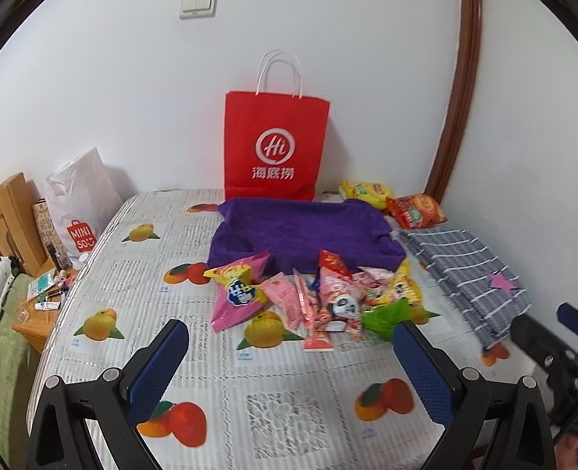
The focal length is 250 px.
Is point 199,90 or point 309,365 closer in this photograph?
point 309,365

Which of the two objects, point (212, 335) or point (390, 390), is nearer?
point (390, 390)

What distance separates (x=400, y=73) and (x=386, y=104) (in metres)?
0.12

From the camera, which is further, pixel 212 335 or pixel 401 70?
pixel 401 70

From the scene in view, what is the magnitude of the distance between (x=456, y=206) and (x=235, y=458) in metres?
0.88

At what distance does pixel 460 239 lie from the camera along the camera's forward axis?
53.3cm

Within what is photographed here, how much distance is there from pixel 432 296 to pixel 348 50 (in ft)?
2.04

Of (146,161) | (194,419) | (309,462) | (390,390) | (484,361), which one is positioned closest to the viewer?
(309,462)

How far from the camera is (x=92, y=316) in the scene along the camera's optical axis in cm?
26.4

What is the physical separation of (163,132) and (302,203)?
0.41 meters

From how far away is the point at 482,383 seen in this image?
5.1 centimetres

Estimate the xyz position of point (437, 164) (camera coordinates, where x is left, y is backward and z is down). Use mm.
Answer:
(-522, -728, -257)

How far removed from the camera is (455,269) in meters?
0.41

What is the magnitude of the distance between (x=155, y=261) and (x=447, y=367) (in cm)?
44.0

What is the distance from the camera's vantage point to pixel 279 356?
0.27 meters

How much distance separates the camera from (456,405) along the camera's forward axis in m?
0.05

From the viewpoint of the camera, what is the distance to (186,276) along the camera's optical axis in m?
0.37

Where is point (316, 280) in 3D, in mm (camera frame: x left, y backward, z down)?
(-41, -368, 70)

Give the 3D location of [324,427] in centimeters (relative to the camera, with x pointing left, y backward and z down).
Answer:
(-3.7, -19.8, 20.1)

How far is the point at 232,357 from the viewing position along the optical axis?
10.25 inches

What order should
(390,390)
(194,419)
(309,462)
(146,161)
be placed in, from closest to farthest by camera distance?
(309,462), (194,419), (390,390), (146,161)

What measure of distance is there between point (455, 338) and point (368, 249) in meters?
0.25

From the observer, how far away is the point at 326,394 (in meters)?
0.23
